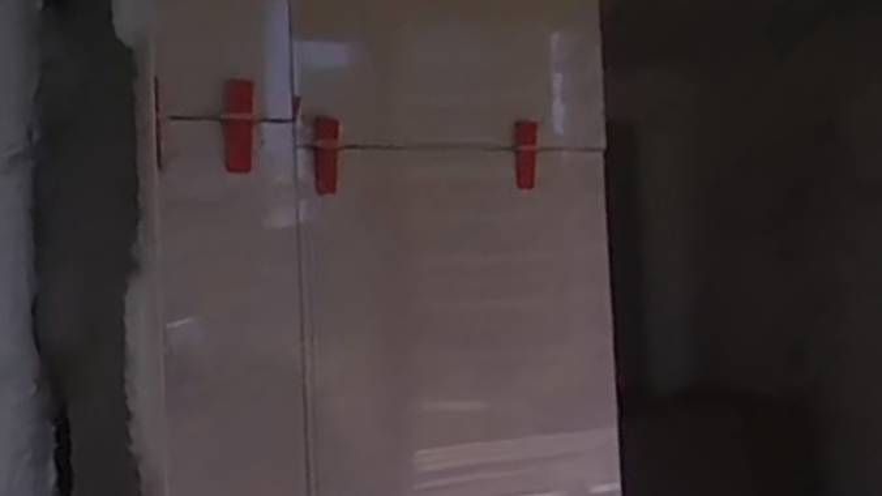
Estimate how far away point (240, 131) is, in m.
0.73
